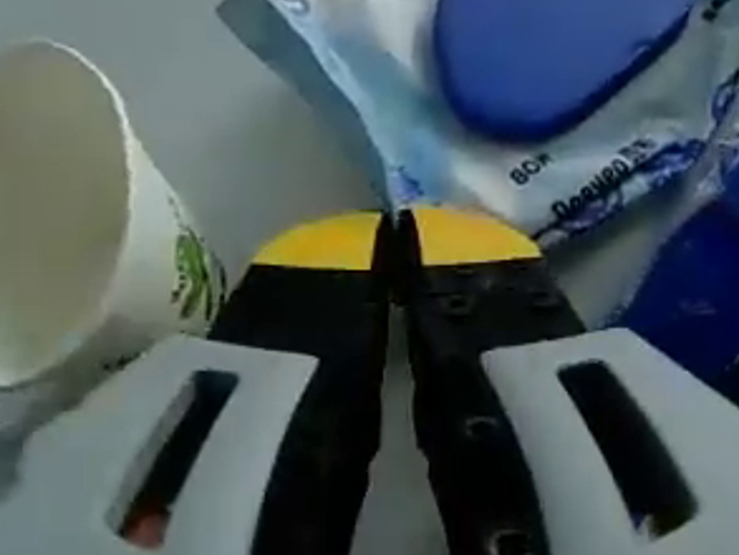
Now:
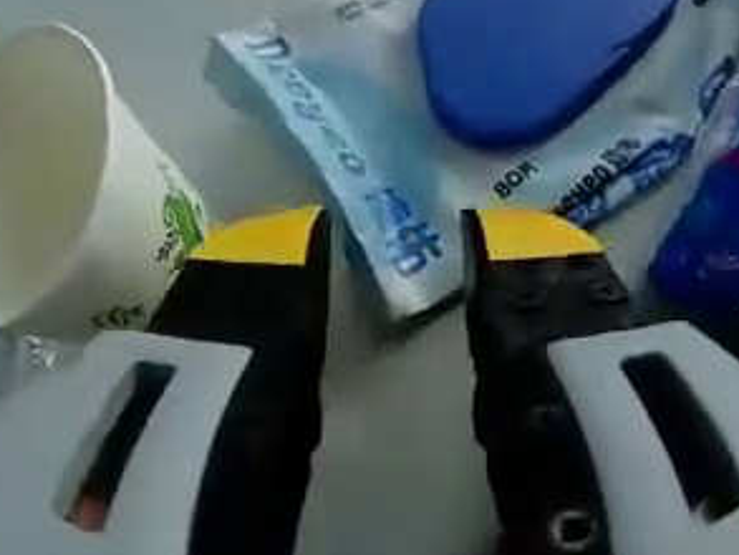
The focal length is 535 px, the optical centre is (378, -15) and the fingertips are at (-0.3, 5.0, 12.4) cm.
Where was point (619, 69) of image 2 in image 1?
[638, 67]
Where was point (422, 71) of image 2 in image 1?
[438, 63]
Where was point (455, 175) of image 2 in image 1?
[470, 160]
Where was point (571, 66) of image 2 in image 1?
[591, 63]
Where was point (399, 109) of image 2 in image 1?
[414, 94]
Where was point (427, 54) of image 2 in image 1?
[443, 47]
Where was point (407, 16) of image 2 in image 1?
[424, 10]
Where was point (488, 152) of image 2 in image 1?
[503, 141]
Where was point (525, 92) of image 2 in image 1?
[543, 86]
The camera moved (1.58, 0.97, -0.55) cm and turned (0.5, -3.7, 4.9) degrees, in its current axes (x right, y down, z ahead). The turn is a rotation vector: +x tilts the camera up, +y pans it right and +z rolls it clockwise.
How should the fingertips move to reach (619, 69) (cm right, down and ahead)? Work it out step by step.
Match in image 1: (638, 67)
Lens distortion: too large to triangulate
Estimated depth ~ 16.0 cm
Right of the camera ~ 7.8 cm
Down from the camera ~ 2.7 cm
From the fingertips = (right, down, depth) - fingertips = (7.8, 2.7, 16.0) - (-0.3, 5.0, 12.4) = (8.1, -2.3, 3.6) cm
Between the fingers? no
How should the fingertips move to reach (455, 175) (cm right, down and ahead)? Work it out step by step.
Match in image 1: (470, 160)
Lens distortion: small
With the camera's turn undone = (470, 160) rotated by (-0.5, 3.7, -4.9) degrees = (521, 158)
Shift in x = 521 - 455 = 66 px
Pixels from centre = 521 - 378 = 143 px
Depth = (focal length * move right - pixels from centre * move ahead) / shift = (535 * 1.58 - 143 * (-0.55)) / 66 = (845.3 - (-78.65)) / 66 = 923.95 / 66 = 14.0 cm
Right of the camera ~ 2.1 cm
Down from the camera ~ 5.2 cm
From the fingertips = (right, down, depth) - fingertips = (2.1, 5.2, 14.0) - (-0.3, 5.0, 12.4) = (2.4, 0.2, 1.6) cm
Between the fingers? no
